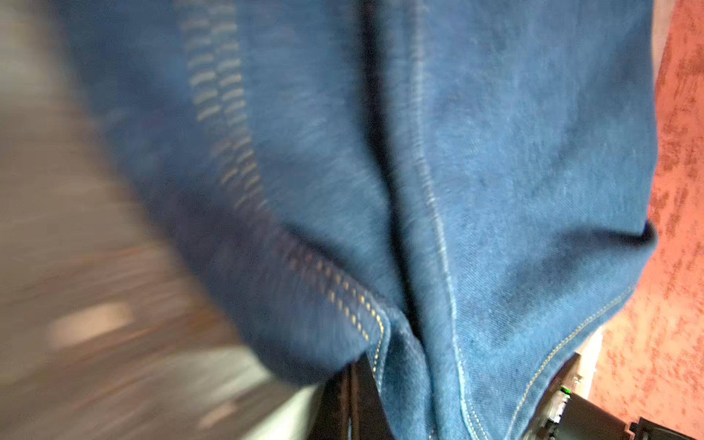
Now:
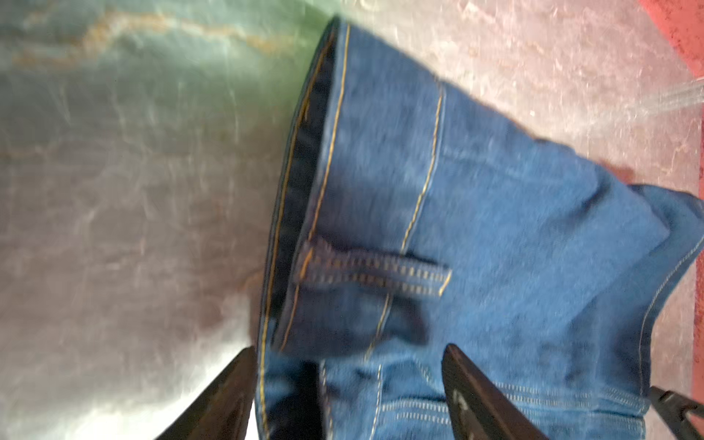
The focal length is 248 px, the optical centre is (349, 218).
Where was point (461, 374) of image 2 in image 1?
on the gripper
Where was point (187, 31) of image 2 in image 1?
out of view
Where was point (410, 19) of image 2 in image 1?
out of view
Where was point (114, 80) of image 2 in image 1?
out of view
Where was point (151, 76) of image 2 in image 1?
out of view
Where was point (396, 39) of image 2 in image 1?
out of view
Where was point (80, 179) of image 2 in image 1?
out of view
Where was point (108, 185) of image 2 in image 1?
out of view
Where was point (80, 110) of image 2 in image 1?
out of view
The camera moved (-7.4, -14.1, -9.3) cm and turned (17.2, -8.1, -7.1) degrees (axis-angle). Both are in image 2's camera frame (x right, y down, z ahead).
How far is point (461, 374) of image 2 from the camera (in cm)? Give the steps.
Same point in image 1: it moves with the camera, so can't triangulate
Depth by eye ≈ 7.8 cm
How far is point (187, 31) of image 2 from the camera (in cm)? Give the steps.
Same point in image 1: out of view, so can't triangulate
Depth by eye ≈ 10.6 cm
